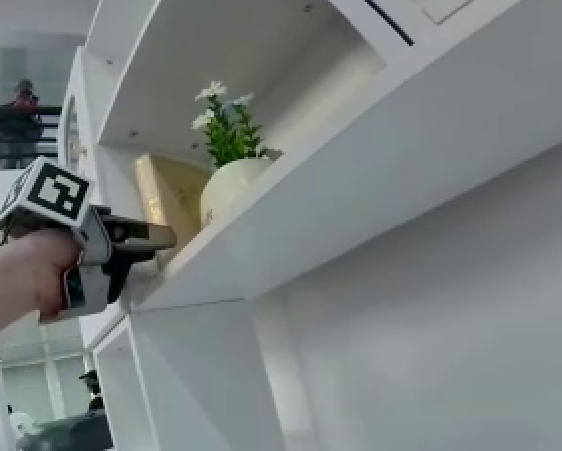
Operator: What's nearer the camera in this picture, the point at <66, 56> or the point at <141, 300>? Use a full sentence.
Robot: Out of the point at <66, 56> and the point at <141, 300>, closest to the camera is the point at <141, 300>.
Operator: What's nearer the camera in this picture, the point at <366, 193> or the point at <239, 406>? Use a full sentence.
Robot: Out of the point at <366, 193> and the point at <239, 406>, closest to the camera is the point at <366, 193>.
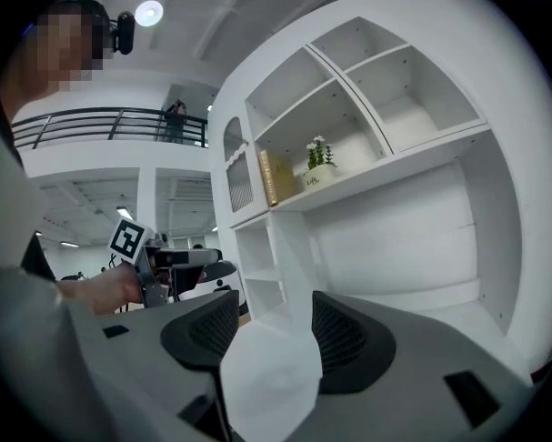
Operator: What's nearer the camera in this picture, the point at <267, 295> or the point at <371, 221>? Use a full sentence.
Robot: Out of the point at <267, 295> and the point at <371, 221>, closest to the camera is the point at <371, 221>.
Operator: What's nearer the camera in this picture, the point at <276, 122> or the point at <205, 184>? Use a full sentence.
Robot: Out of the point at <276, 122> and the point at <205, 184>, closest to the camera is the point at <276, 122>.
